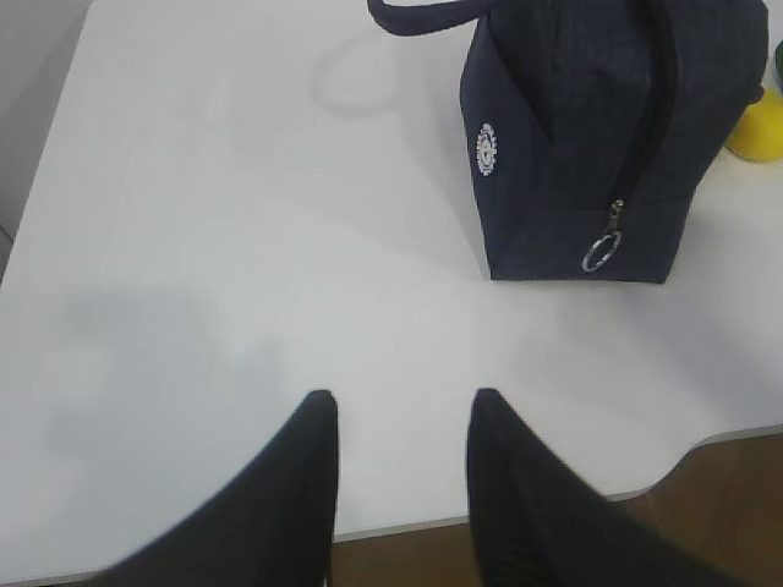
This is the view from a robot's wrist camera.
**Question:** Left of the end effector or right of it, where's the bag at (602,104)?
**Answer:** I'm going with right.

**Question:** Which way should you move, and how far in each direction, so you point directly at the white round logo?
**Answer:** 6.6 cm to the right and 0.5 cm up in the gripper's own frame.

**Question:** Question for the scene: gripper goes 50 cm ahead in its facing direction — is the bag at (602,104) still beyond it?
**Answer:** no

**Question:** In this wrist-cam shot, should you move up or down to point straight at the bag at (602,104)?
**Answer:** Move the hand up.

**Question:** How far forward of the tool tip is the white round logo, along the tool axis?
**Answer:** About 35.5 cm.

